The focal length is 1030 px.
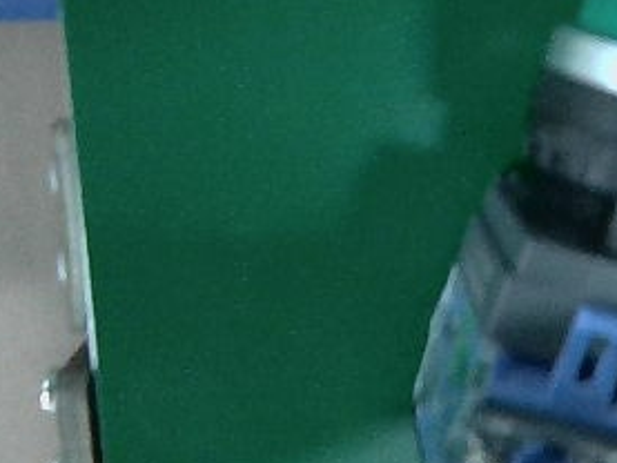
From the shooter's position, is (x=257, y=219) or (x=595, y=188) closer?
(x=595, y=188)

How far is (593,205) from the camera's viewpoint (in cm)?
13.4

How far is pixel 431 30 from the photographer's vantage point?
0.504 ft

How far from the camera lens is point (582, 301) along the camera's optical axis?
129 mm

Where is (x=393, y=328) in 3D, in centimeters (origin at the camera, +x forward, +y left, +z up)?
(16.4, -1.3, -1.5)

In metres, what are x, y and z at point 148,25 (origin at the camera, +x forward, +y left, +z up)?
(0.155, 0.023, 0.030)

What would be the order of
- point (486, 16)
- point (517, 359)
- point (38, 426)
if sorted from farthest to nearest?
point (38, 426) → point (486, 16) → point (517, 359)

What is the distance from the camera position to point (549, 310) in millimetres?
130

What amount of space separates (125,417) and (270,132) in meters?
0.050

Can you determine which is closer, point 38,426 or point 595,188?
point 595,188

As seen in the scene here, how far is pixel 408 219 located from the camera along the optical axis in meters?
0.160

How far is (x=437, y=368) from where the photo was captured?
0.154 metres

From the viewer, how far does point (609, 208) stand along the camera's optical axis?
13.3 cm

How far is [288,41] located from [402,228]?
0.033 m

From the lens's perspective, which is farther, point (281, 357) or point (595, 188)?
point (281, 357)

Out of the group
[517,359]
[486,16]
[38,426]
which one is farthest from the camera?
[38,426]

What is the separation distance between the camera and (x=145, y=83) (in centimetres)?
15.6

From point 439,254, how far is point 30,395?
0.402 ft

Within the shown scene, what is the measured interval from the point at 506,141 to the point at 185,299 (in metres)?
0.055

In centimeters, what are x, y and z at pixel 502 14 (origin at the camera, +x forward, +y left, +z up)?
(15.3, -2.9, 3.3)

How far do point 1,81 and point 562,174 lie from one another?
13.9cm

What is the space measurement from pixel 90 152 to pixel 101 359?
0.032 m

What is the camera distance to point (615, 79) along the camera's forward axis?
129 mm
